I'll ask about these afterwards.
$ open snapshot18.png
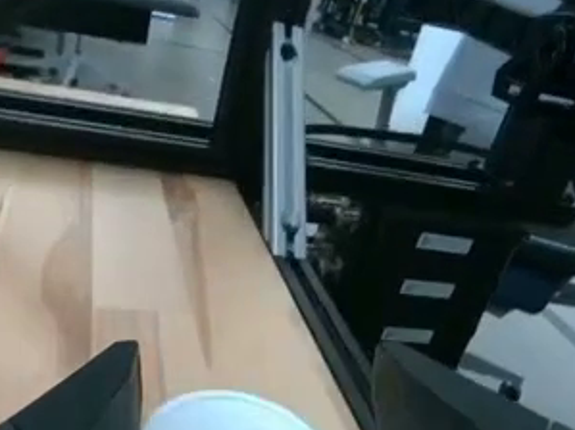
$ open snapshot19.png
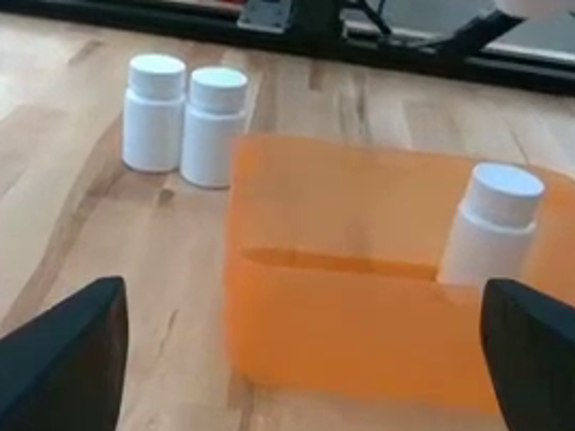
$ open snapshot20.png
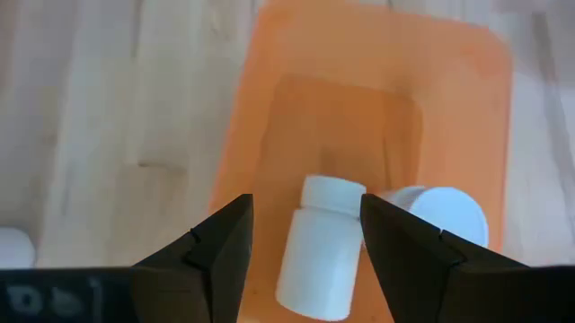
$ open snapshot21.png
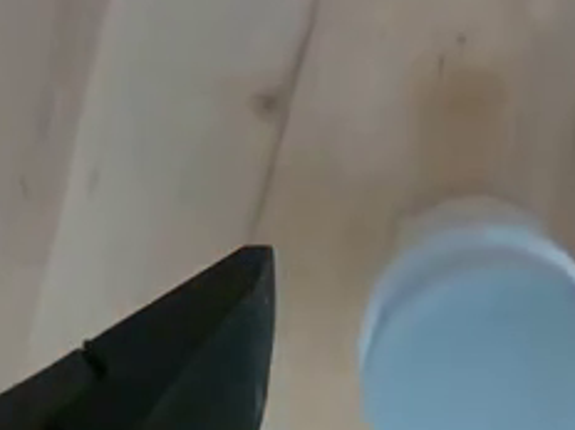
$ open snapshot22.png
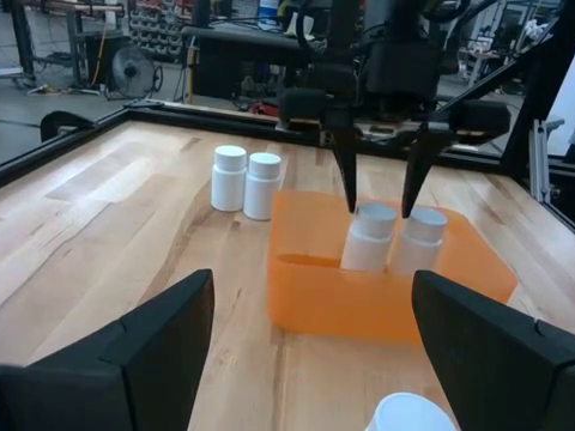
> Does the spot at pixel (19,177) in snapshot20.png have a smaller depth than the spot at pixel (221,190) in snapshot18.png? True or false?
true
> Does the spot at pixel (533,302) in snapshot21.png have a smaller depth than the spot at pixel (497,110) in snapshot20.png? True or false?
true
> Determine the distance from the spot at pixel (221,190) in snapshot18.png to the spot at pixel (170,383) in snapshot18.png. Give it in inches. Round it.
8 inches
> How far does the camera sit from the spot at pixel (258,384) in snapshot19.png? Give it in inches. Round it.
12 inches
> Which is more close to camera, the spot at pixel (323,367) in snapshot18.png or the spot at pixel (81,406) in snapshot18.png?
the spot at pixel (81,406) in snapshot18.png
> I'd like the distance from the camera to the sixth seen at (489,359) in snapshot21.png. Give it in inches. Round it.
4 inches
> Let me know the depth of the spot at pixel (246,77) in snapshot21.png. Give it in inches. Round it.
7 inches
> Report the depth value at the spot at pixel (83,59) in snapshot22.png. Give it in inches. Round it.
123 inches
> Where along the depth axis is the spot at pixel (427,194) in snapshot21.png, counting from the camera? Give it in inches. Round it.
7 inches
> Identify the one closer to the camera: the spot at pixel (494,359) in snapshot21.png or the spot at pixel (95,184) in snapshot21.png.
the spot at pixel (494,359) in snapshot21.png
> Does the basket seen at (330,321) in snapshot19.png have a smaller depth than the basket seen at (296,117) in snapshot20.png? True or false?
false
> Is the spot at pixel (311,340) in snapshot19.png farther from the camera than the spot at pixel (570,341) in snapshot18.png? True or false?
false
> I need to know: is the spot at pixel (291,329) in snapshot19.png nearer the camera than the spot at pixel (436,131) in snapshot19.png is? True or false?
true
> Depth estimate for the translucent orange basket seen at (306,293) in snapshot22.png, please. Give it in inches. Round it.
11 inches
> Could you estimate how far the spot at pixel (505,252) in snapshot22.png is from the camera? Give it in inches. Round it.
17 inches
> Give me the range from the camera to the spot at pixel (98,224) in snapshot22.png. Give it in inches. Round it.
15 inches
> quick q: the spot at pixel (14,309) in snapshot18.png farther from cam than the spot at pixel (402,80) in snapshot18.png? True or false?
false
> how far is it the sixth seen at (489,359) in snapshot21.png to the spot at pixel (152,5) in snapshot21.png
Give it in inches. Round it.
5 inches
